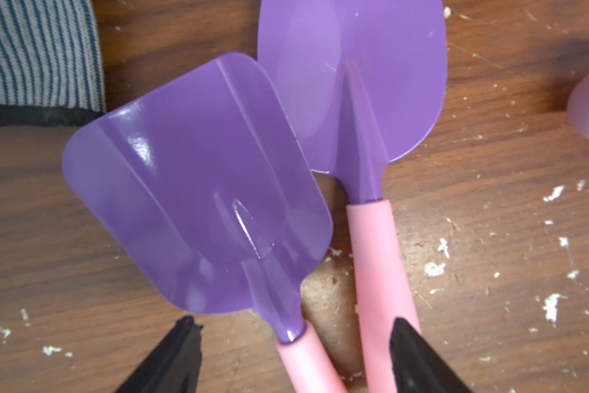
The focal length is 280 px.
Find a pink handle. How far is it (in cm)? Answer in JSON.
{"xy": [384, 288], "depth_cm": 10.6}
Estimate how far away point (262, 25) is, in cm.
9.7
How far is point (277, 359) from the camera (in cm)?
12.9
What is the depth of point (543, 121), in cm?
12.6
